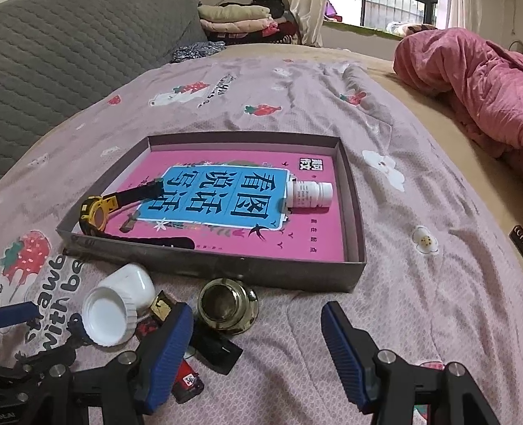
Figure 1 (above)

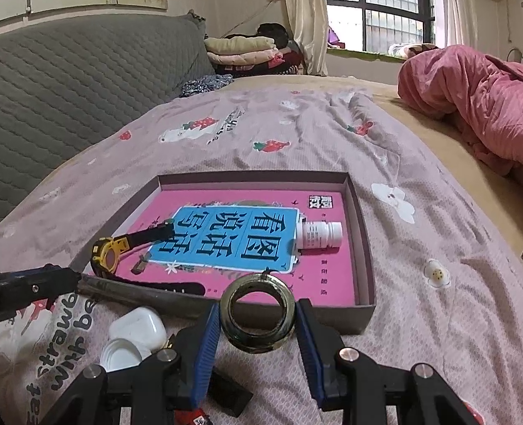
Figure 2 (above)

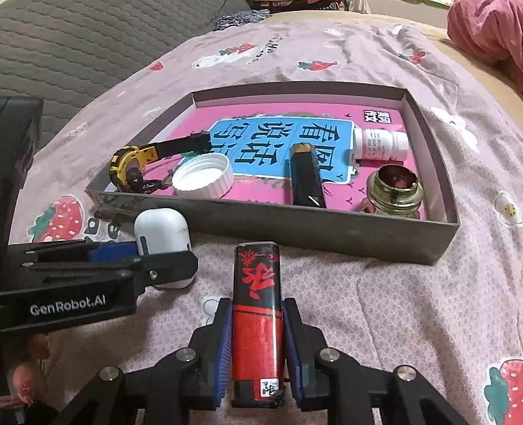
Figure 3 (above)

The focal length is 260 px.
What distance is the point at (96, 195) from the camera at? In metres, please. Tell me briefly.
Around 0.204 m.
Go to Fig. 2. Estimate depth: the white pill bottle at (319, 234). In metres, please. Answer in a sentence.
It's 0.244 m away.
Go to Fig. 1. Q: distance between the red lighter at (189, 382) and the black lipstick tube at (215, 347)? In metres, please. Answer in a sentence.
I'd say 0.032 m.
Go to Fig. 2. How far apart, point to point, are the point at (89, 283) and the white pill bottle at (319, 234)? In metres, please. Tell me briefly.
About 0.243 m apart.
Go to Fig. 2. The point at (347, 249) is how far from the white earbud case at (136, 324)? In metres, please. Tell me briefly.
Roughly 0.217 m in a straight line.
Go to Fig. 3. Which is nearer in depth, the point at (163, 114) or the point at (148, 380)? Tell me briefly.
The point at (148, 380).
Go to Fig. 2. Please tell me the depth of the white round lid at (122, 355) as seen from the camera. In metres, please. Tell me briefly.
0.166 m from the camera.
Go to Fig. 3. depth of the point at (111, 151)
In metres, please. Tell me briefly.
Looks like 0.326 m.
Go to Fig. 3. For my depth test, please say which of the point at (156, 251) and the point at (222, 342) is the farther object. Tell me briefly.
The point at (156, 251).
